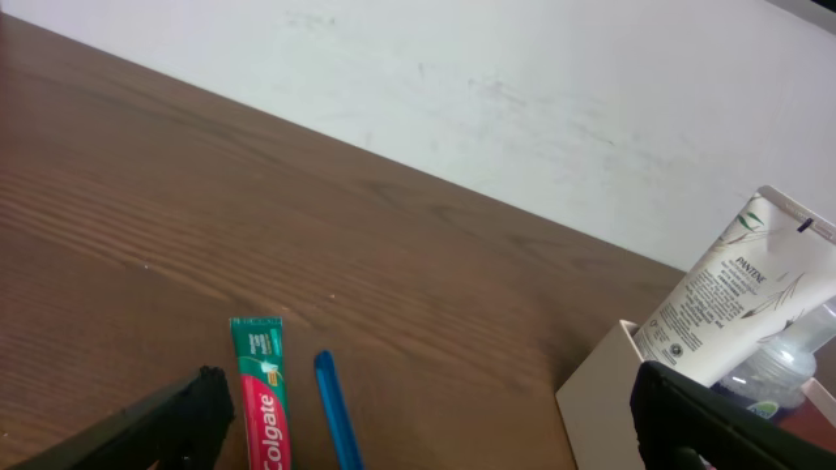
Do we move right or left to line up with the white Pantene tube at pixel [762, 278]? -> Right
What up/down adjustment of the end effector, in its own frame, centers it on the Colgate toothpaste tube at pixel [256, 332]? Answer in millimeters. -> 110 millimeters down
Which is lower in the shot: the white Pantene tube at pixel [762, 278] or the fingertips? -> The fingertips
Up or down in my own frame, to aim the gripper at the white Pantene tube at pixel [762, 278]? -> Down
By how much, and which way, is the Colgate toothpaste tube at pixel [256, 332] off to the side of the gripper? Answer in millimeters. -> 110 millimeters to the left
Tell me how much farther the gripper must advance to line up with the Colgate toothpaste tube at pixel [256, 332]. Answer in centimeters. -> 15.5 centimeters
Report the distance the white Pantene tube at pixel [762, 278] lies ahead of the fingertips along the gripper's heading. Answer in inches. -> 5.4 inches
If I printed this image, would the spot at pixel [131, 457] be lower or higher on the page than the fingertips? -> Lower
